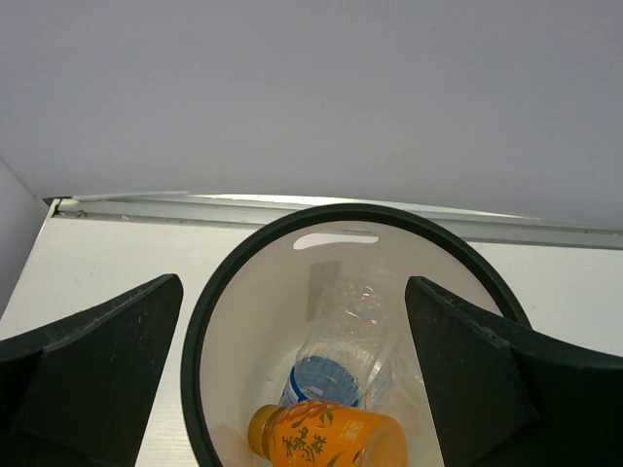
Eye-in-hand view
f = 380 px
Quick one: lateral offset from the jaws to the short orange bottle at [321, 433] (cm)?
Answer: Right: 1.5 cm.
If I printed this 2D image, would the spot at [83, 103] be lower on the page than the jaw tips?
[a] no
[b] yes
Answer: a
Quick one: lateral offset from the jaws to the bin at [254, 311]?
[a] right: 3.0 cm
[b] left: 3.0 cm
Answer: b
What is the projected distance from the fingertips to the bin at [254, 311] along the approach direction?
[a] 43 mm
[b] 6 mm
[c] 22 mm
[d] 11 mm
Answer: a
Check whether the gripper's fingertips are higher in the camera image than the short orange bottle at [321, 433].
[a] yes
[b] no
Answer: a
